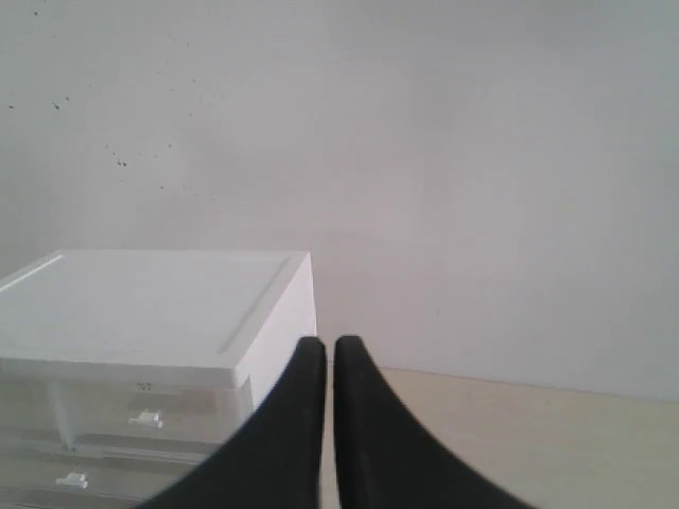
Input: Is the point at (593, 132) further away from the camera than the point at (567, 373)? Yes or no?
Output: No
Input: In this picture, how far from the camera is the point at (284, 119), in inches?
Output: Approximately 27 inches
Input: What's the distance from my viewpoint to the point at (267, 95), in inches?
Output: Approximately 27 inches
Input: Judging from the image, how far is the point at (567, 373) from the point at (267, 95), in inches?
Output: Approximately 21 inches
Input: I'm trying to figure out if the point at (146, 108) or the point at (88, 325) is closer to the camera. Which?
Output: The point at (88, 325)
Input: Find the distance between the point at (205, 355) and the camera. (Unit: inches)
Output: Approximately 17 inches
